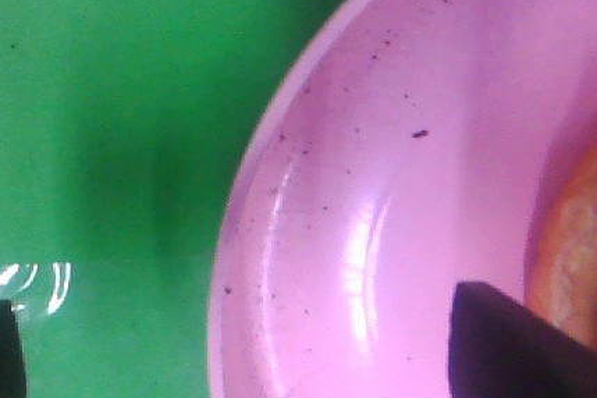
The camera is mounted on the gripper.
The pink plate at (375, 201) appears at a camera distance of 0.169m.
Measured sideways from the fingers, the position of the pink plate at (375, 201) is 0.038m to the right.
